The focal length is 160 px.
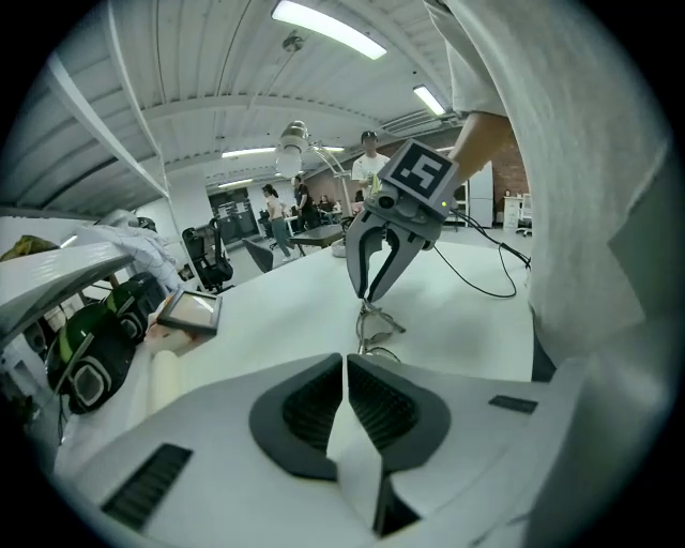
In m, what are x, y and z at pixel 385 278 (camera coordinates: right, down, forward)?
(0.051, 0.010, 0.187)

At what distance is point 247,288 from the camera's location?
41.2 centimetres

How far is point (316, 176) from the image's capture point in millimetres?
4939

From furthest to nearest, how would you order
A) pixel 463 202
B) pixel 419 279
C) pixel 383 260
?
pixel 463 202 > pixel 383 260 > pixel 419 279

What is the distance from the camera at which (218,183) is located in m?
4.29

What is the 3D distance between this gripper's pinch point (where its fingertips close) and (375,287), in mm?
90

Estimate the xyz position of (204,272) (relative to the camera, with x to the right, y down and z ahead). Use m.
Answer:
(-1.837, 0.023, 1.787)

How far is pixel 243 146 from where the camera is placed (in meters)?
2.88

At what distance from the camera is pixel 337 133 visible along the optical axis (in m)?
3.46

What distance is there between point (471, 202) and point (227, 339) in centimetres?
496.2

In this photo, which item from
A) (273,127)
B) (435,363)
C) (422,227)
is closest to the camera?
(435,363)

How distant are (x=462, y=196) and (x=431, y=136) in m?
1.90

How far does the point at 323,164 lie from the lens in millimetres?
4648

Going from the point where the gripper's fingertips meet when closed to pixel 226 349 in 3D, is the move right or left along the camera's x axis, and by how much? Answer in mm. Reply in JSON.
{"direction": "left", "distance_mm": 191}

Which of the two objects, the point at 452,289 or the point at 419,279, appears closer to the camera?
the point at 452,289

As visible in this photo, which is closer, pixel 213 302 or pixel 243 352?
pixel 243 352

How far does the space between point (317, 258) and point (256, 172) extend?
235.59 inches

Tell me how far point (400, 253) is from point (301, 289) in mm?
245

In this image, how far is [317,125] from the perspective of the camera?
295.6 cm

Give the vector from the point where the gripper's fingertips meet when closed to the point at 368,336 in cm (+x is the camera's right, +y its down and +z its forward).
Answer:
(2.6, 3.3, 9.2)

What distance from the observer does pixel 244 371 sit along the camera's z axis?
0.17 m

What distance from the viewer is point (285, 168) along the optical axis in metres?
0.27

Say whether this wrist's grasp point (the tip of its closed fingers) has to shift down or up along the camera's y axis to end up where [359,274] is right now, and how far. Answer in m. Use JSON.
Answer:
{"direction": "up", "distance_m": 0.049}

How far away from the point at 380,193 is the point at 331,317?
0.19m

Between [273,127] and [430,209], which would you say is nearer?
[430,209]

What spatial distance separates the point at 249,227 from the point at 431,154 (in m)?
6.13

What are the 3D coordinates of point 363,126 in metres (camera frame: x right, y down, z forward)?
(0.528, -3.641, 3.280)
